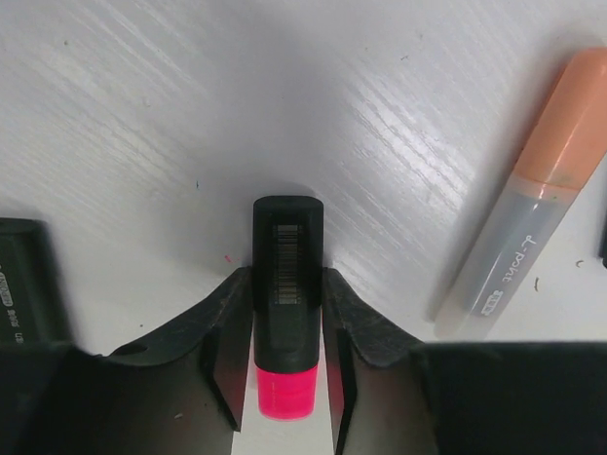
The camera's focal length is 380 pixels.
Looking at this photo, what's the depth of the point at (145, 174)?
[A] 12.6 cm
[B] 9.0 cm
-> A
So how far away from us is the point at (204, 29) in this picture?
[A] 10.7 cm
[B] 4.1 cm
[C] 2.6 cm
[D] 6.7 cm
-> A
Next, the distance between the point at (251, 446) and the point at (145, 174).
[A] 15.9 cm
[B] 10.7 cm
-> A
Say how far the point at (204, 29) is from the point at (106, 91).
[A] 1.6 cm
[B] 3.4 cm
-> B
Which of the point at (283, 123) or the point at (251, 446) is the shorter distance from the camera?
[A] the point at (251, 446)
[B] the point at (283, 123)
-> B
